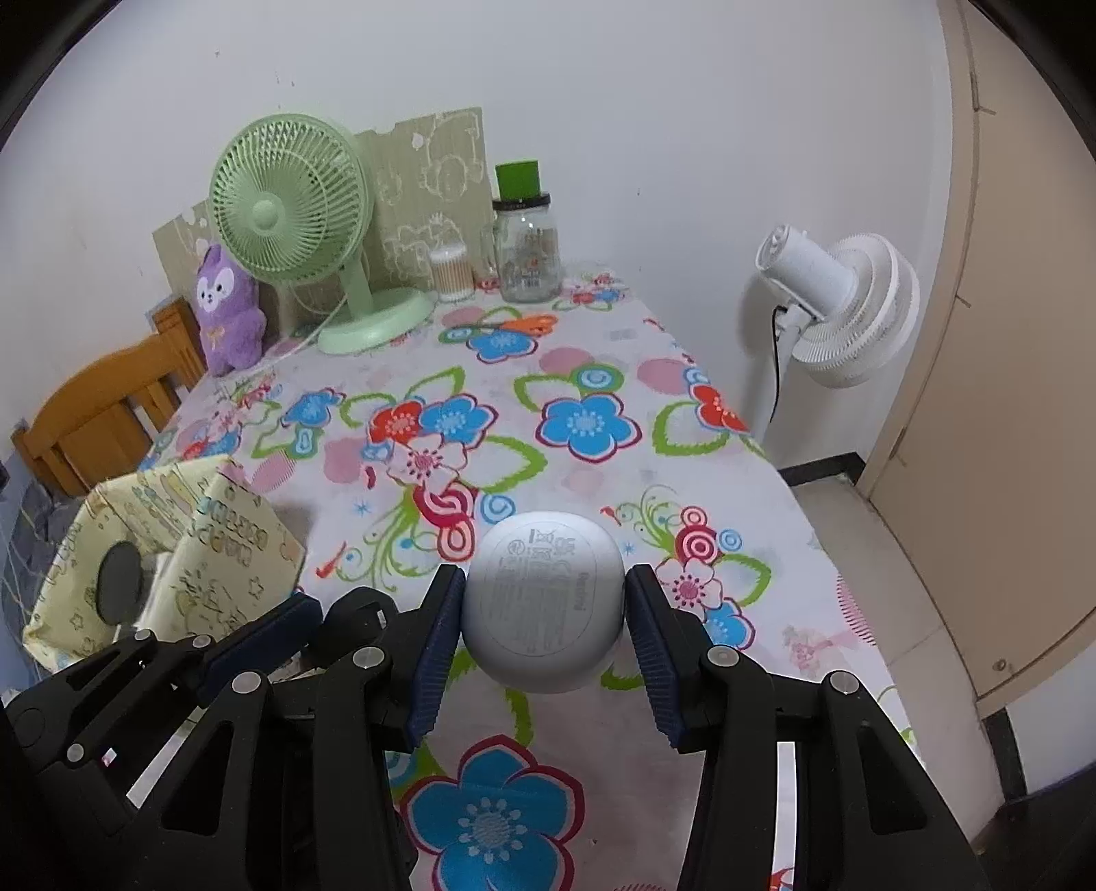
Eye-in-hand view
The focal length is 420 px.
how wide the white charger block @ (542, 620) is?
4 cm
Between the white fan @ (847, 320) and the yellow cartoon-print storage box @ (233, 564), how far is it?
75 cm
